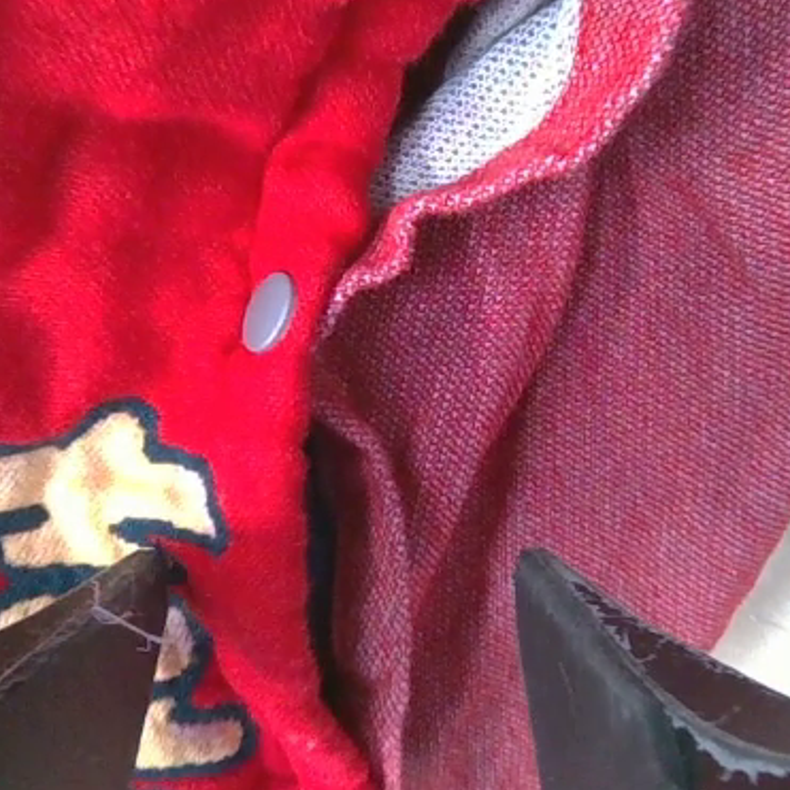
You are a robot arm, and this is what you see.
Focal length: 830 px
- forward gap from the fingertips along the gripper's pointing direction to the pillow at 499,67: 4.1 centimetres.
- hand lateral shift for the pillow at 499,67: 2.5 centimetres right.
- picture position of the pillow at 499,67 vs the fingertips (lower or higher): Higher.
